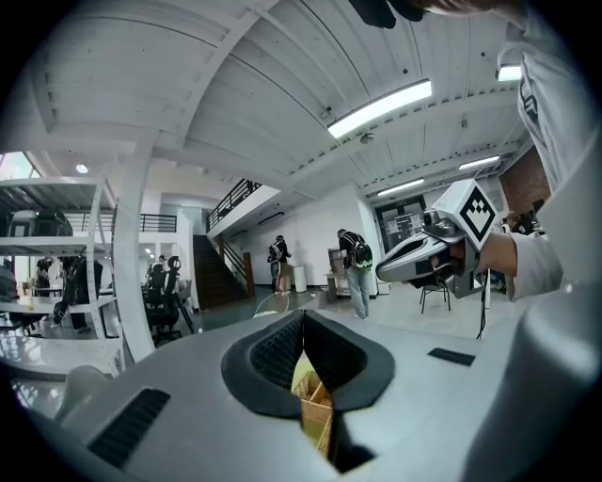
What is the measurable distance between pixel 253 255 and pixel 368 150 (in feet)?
16.86

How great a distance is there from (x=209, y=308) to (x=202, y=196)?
5.72 meters

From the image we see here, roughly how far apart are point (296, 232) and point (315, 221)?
0.72 metres

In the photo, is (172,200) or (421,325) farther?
(172,200)

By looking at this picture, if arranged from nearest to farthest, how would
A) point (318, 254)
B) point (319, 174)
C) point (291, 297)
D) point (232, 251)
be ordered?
point (319, 174) < point (291, 297) < point (318, 254) < point (232, 251)

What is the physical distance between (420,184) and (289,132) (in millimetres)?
4380

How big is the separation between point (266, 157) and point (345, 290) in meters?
3.41

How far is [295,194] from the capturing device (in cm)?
367.5

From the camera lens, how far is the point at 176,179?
4.97 m

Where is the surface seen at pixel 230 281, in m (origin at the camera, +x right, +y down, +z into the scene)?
(-2.149, 1.309, 3.949)

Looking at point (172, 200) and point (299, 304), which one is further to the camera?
point (172, 200)

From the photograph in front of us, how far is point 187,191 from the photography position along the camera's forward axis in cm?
547.2

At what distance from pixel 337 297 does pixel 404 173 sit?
3.75m

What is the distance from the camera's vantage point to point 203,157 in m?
1.55

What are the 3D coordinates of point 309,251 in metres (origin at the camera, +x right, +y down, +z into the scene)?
(0.235, 0.367, 4.003)

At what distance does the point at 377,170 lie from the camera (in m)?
2.96

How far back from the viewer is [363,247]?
2111 mm

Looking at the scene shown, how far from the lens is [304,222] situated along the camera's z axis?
4103 millimetres

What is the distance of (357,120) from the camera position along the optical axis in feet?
3.91

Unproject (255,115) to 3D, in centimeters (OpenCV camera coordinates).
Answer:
(-55.9, -149.7, 134.5)

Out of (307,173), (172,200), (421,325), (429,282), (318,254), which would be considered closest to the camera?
(429,282)

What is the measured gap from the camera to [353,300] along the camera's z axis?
7.511ft
